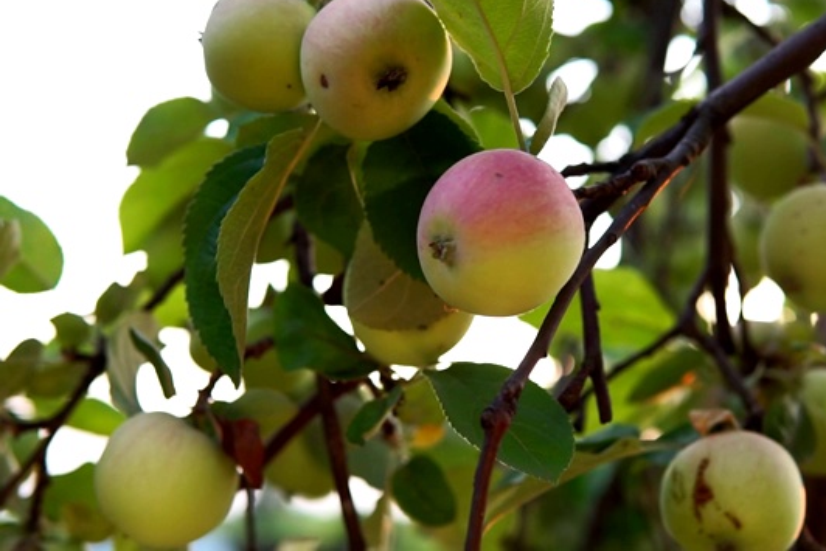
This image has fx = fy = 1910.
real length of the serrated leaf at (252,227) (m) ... 0.072
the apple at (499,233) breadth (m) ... 0.047
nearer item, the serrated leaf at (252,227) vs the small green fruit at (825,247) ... serrated leaf
